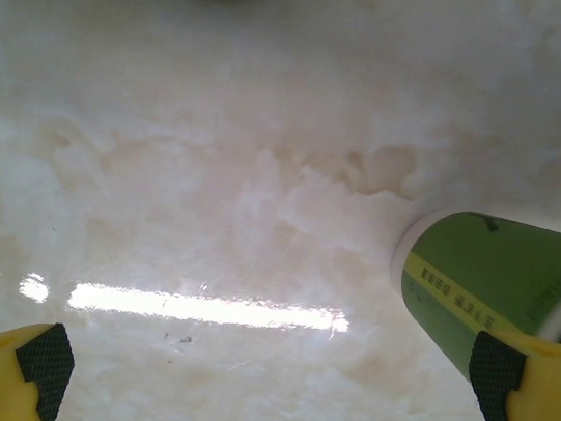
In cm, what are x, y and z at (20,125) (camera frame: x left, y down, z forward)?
(10.3, -3.3, 15.6)

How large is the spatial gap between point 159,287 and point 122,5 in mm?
121

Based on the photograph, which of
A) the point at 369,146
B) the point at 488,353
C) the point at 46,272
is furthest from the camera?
the point at 369,146

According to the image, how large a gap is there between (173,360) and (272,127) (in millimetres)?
124

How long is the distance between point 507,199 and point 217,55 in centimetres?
17.6

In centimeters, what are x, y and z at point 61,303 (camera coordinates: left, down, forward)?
(9.8, 4.2, 17.9)

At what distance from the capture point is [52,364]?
0.088 m

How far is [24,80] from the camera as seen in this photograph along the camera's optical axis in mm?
152

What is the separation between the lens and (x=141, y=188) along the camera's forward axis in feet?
0.575

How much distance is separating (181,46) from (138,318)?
0.408 feet

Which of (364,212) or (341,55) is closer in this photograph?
(341,55)

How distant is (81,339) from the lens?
18.6 centimetres

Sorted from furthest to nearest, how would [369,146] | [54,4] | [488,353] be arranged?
[369,146] → [54,4] → [488,353]

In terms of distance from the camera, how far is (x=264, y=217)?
194 millimetres

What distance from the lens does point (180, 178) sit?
179 millimetres

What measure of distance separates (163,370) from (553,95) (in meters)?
0.249

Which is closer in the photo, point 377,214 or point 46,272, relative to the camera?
point 46,272

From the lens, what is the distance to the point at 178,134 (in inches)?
6.83

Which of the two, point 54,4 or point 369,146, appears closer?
point 54,4

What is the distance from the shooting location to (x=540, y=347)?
84 millimetres

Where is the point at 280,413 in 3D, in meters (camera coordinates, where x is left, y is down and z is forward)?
(0.000, 0.113, 0.229)

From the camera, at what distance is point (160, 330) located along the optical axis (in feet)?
0.642

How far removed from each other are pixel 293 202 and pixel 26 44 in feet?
0.420
